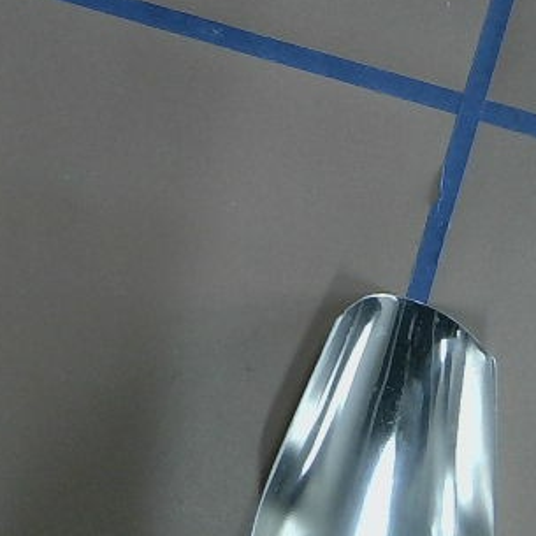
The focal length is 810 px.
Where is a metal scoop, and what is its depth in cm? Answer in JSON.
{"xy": [378, 489], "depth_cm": 32.8}
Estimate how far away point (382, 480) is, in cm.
32.9
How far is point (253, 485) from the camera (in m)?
0.352
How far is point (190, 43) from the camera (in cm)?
35.8
